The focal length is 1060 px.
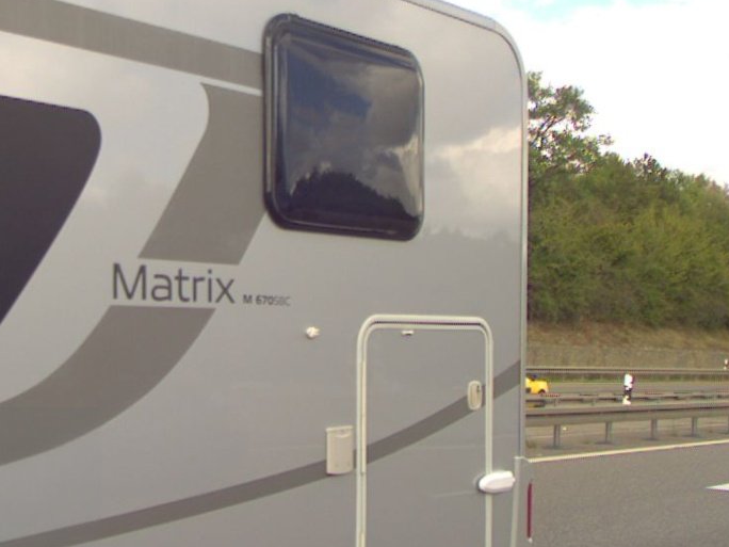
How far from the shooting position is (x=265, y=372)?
3.13 meters

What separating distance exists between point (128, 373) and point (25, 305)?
383 millimetres

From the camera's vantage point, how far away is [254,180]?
10.3 ft

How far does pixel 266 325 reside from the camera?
10.3 ft

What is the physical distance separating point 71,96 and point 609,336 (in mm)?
61285

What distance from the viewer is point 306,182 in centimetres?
330

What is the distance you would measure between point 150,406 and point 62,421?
0.96 feet

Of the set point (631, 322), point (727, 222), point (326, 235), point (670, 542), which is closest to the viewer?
point (326, 235)

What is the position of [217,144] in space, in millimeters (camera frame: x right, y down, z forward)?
(-414, -346, 2966)

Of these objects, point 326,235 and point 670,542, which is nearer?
point 326,235

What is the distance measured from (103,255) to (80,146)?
27cm

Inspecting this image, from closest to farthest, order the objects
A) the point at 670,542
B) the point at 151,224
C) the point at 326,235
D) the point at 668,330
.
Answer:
1. the point at 151,224
2. the point at 326,235
3. the point at 670,542
4. the point at 668,330

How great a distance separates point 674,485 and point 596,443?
6.89 meters

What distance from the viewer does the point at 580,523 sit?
400 inches

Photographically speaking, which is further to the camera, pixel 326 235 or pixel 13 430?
pixel 326 235

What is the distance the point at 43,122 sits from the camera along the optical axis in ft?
8.51

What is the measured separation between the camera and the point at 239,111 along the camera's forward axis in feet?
10.2

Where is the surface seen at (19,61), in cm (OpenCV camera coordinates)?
(-84, -50, 251)

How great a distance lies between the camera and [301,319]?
127 inches

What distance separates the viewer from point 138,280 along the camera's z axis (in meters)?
2.75

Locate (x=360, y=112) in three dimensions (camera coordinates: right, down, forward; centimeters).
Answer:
(-3, -48, 347)

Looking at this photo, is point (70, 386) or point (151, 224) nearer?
point (70, 386)

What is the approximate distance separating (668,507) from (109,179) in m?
9.93
